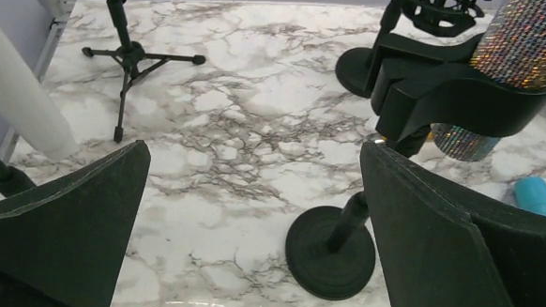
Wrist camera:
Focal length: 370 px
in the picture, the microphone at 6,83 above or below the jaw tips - Above
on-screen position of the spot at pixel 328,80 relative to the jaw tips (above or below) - Above
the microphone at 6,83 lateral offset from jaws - Left: 16.1 cm
